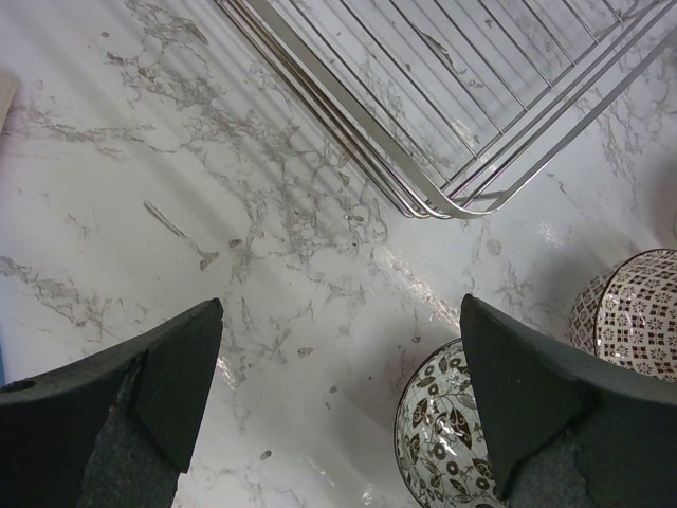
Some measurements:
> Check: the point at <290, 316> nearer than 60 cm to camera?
Yes.
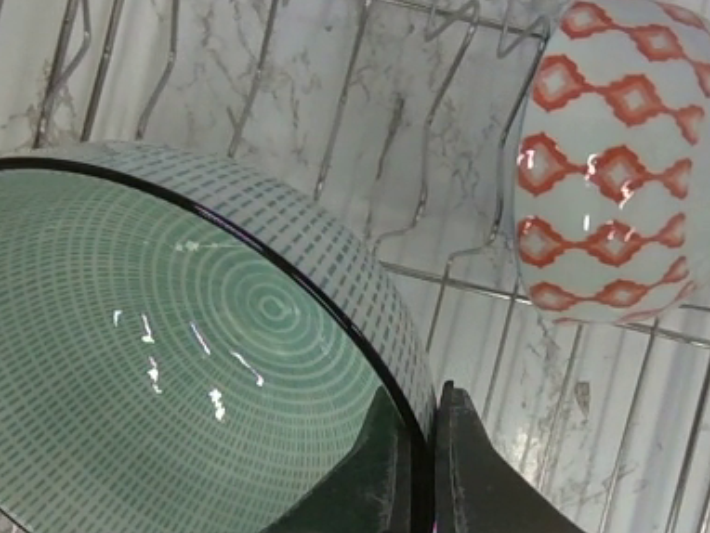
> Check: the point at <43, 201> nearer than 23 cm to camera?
Yes.
